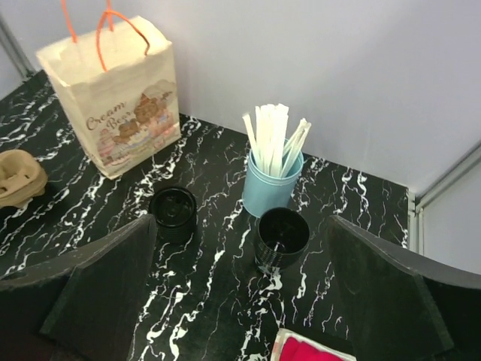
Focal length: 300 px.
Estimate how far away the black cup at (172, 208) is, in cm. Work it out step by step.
Physical span ≈ 11.1 cm
Edges: (172, 186), (172, 242)
Span in pixels = 242 - 186 = 56 px
Depth = focal length · physical span / span in pixels = 300 · 11.1 / 56 = 59.5 cm
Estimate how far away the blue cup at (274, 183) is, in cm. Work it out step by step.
Physical span ≈ 9.7 cm
Edges: (245, 179), (293, 187)
Span in pixels = √((293 - 245)² + (187 - 179)²) = 49 px
Depth = focal length · physical span / span in pixels = 300 · 9.7 / 49 = 59.4 cm
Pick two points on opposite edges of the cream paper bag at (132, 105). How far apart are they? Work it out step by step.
Physical span ≈ 28.1 cm
Edges: (92, 32), (157, 150)
Span in pixels = √((157 - 92)² + (150 - 32)²) = 135 px
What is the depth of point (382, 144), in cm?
68.2
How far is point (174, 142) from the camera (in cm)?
76.3
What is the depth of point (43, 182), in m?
0.604
